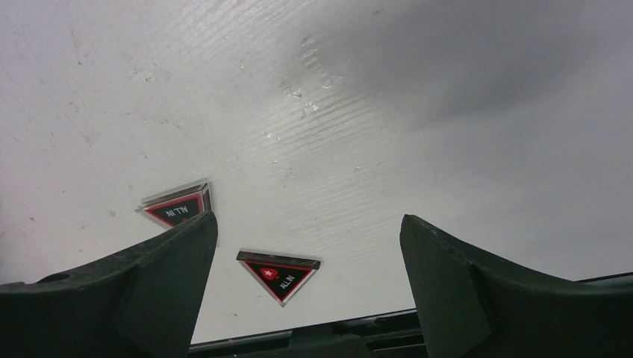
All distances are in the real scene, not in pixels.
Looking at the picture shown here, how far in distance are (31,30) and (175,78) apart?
0.294 feet

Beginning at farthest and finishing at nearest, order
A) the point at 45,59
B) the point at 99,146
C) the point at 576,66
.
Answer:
the point at 99,146 → the point at 45,59 → the point at 576,66

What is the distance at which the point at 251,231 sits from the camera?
0.854 ft

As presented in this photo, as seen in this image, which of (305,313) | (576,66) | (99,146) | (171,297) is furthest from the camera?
(305,313)

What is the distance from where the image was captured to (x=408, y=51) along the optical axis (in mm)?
163

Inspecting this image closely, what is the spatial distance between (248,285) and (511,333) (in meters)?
0.267

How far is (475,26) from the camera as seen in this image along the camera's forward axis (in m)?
0.152

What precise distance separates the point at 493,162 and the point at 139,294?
0.188 m

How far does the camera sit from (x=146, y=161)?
0.236 metres

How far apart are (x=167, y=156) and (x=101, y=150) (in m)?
0.054

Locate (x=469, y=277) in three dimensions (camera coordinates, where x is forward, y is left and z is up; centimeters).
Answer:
(8.4, -4.1, -2.6)

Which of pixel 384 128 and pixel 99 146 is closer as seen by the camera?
pixel 384 128

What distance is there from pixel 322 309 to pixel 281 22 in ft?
0.818

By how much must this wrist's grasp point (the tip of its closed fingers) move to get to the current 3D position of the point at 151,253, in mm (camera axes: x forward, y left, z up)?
(-57, 43, -3)

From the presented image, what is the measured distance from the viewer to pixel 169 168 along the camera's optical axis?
0.236 m

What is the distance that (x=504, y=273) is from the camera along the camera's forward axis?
7.8 cm

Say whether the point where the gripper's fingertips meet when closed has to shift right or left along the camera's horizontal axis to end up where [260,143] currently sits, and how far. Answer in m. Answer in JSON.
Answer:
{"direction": "left", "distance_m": 0.032}

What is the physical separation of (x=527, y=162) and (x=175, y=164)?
0.228m

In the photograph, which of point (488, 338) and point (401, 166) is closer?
point (488, 338)

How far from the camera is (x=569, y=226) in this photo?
8.10 inches

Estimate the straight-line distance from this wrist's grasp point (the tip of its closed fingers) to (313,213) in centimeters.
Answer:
8.8

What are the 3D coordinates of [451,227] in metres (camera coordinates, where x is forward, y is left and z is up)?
(0.223, -0.095, -0.034)

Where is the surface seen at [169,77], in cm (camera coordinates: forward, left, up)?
(19.4, 8.7, 6.1)

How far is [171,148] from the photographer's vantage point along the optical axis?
22.5 centimetres

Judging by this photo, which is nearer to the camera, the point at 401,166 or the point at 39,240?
the point at 401,166

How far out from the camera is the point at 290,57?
17.5cm

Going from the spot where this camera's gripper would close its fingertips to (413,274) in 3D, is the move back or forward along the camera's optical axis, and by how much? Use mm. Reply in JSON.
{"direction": "back", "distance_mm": 19}
